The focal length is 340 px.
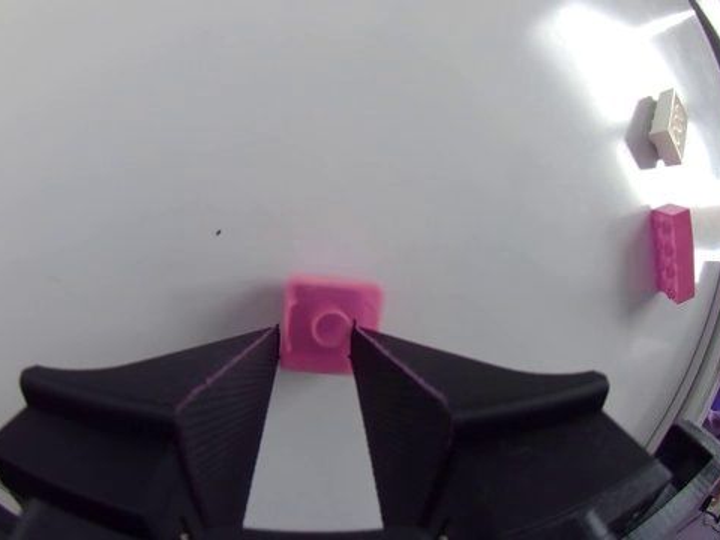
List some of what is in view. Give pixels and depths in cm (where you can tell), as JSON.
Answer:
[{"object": "small red square plastic brick", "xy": [329, 321], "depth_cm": 11.0}, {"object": "long white plastic brick", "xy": [666, 126]}, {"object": "long red plastic brick", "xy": [672, 251]}]

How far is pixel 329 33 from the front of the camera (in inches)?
4.73

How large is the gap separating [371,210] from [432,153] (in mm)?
37

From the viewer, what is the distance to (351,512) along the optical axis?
0.15 meters

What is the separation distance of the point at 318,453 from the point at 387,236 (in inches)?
4.02

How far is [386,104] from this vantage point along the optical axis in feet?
0.42

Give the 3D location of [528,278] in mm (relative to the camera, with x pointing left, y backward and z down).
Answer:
(-83, -152, 5)

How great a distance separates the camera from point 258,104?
0.12 m

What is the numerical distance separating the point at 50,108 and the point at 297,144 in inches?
4.93

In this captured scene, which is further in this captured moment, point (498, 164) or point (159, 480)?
point (498, 164)

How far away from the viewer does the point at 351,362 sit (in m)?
0.11

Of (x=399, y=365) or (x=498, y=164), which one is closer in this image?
(x=399, y=365)

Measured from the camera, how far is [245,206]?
0.12 m

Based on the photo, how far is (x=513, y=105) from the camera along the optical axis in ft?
0.46

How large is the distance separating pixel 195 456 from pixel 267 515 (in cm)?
13.6

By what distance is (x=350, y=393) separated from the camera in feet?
0.46

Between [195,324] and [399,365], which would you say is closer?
[399,365]

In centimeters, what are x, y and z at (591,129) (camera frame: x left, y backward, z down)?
(-14.1, -15.5, -7.7)
